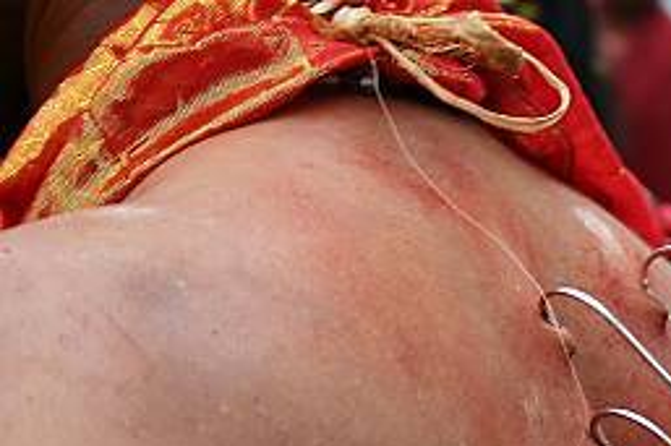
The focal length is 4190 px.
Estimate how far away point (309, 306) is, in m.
1.677
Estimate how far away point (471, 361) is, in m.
1.729
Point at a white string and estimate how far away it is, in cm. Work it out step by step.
Pixel: (466, 215)
Opposite edges: (372, 61), (570, 350)
Span in the image = √((570 − 372)² + (350 − 61)²) = 350 px
True span ≈ 15.0 cm
Distance = focal length × true span ÷ span in the image = 4190 × 15.0 ÷ 350 = 179.6 cm
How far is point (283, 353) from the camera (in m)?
1.651
